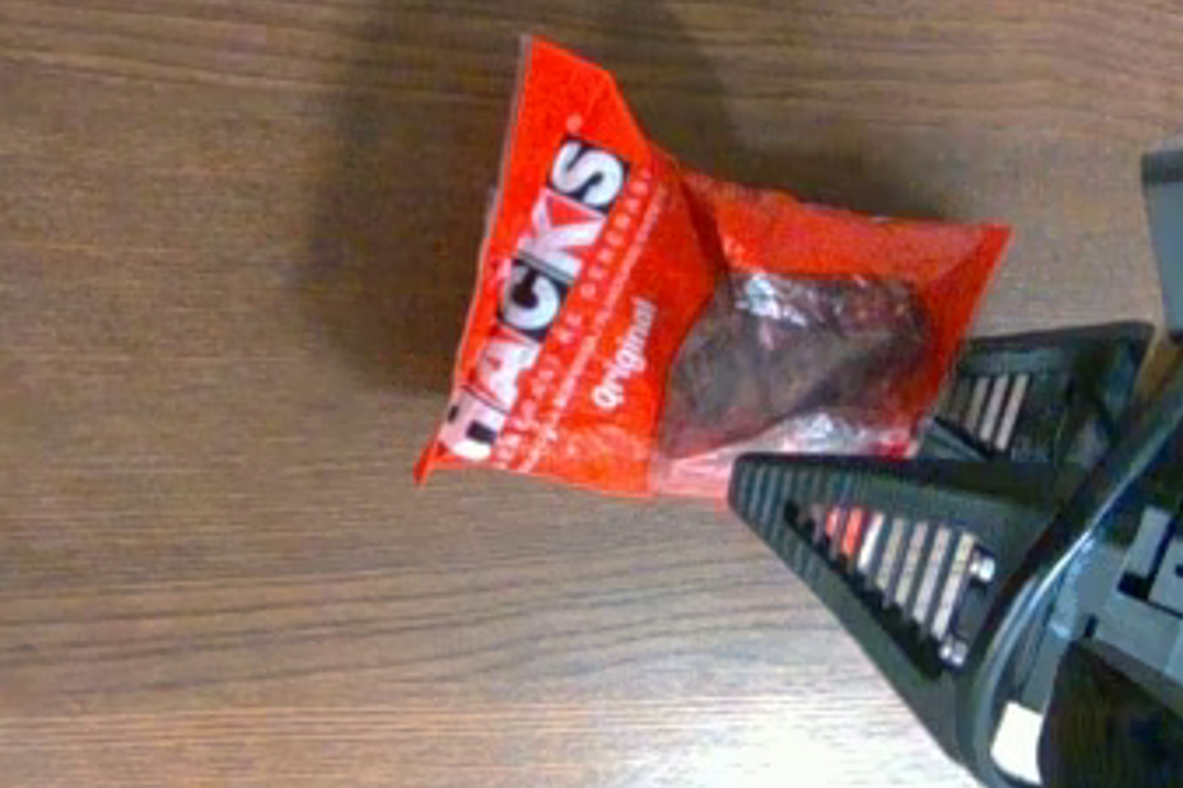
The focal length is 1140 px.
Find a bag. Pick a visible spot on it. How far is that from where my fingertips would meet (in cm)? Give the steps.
Where the fingertips would meet: pixel (483, 713), depth ≈ 9.5 cm
Bag: pixel (712, 323), depth ≈ 30.3 cm
Forward = object depth - fingertip depth = 30.3 - 9.5 = 20.8 cm
Right of the fingertips ≈ 5.9 cm
Down from the fingertips ≈ -3.0 cm
Distance = √(forward² + right² + down²) = √(20.8² + 5.9² + (-3.0)²) = 21.8 cm
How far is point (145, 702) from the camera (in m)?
0.323
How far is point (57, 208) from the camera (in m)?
0.303
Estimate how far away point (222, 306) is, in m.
0.314
